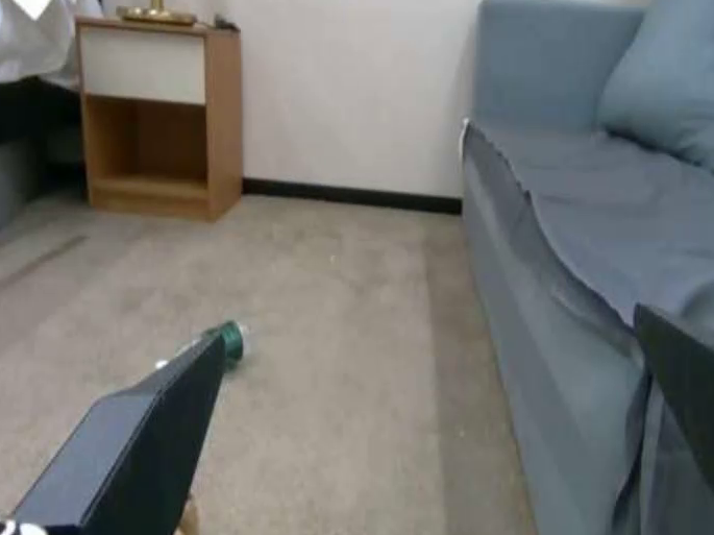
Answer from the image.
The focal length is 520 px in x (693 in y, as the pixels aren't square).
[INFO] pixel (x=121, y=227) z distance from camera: 5.0 feet
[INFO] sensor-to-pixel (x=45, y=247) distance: 4.5 feet
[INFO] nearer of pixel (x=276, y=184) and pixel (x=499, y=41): Pixel (x=499, y=41)
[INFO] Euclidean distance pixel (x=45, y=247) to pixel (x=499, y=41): 4.5 feet
